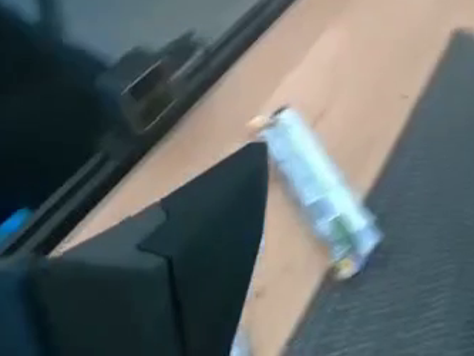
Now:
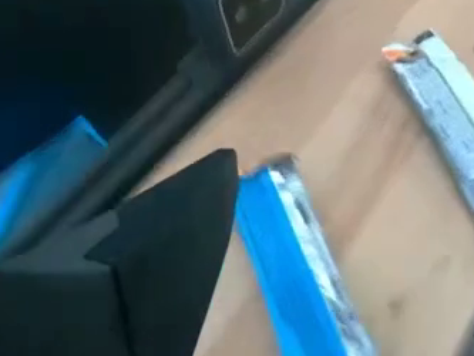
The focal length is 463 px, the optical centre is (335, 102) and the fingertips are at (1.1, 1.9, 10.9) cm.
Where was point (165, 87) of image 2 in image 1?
[91, 159]
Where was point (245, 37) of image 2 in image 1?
[148, 121]
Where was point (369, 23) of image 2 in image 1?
[244, 103]
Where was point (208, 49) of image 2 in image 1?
[120, 130]
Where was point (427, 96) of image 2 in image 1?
[281, 150]
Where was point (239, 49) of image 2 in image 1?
[143, 129]
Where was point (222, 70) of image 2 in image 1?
[133, 144]
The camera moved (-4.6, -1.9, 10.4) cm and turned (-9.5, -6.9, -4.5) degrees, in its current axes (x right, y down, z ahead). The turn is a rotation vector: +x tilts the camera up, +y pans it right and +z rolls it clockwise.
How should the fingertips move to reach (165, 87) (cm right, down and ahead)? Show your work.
In image 1: (91, 159)
Lens distortion: small
With the camera's turn undone = (91, 159) rotated by (9.5, 6.9, 4.5) degrees = (158, 65)
Parallax in y = 65 - 87 = -22 px
Pixels from centre = 65 - 102 = -37 px
Depth = (focal length * move down - pixels from centre * move ahead) / parallax = (463 * (-1.9) - (-37) * 10.4) / (-22) = (-879.7 - (-384.8)) / (-22) = -494.9 / (-22) = 22.5 cm
Right of the camera = (x - centre x) * depth / focal length = (165 - 335) * 22.5 / 463 = -8.3 cm
Down from the camera = (y - centre y) * depth / focal length = (87 - 102) * 22.5 / 463 = -0.7 cm
From the fingertips = (right, down, depth) - fingertips = (-8.3, -0.7, 22.5) - (1.1, 1.9, 10.9) = (-9.4, -2.6, 11.6) cm
Would closing now pinch that exact spot? no
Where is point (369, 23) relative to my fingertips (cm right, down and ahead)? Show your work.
In image 1: (244, 103)
Lens distortion: small
With the camera's turn undone = (244, 103) rotated by (9.5, 6.9, 4.5) degrees = (303, 21)
Parallax in x = 303 - 369 = -66 px
Pixels from centre = 303 - 335 = -32 px
Depth = (focal length * move right - pixels from centre * move ahead) / parallax = (463 * (-4.6) - (-32) * 10.4) / (-66) = (-2129.8 - (-332.8)) / (-66) = -1797 / (-66) = 27.2 cm
Right of the camera = (x - centre x) * depth / focal length = (369 - 335) * 27.2 / 463 = 2.0 cm
Down from the camera = (y - centre y) * depth / focal length = (23 - 102) * 27.2 / 463 = -4.6 cm
From the fingertips = (right, down, depth) - fingertips = (2.0, -4.6, 27.2) - (1.1, 1.9, 10.9) = (0.9, -6.5, 16.3) cm
Would closing now pinch that exact spot? no
